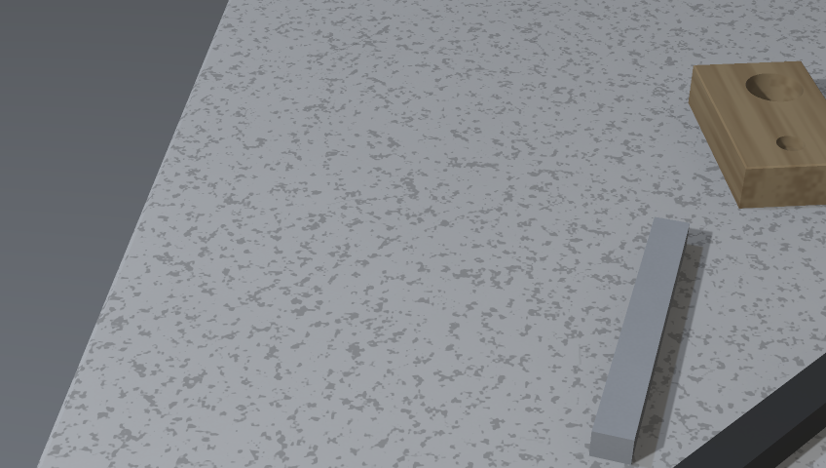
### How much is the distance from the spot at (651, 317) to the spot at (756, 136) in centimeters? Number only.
9.4

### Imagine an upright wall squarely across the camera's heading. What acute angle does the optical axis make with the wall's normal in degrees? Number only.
36

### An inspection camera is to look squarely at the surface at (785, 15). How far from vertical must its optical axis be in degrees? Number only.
0

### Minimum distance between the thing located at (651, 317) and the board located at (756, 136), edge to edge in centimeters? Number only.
2.8

